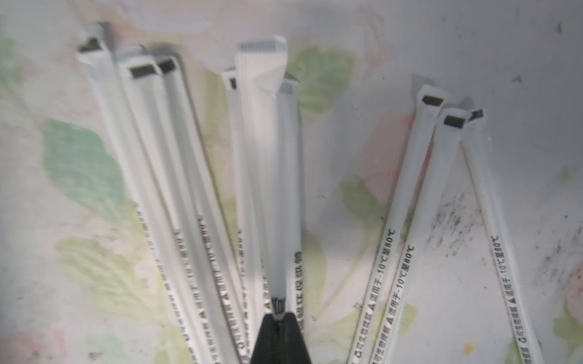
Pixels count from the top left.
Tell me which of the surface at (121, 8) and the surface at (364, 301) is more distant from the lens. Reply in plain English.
The surface at (364, 301), it's more distant.
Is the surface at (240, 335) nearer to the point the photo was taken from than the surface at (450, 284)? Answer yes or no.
yes
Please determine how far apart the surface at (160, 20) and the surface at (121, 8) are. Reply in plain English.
My estimate is 1.7 centimeters.
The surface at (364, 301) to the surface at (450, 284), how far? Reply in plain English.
Approximately 5.5 centimeters.
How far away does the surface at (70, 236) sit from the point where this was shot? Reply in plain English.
Looks like 11.6 centimeters.
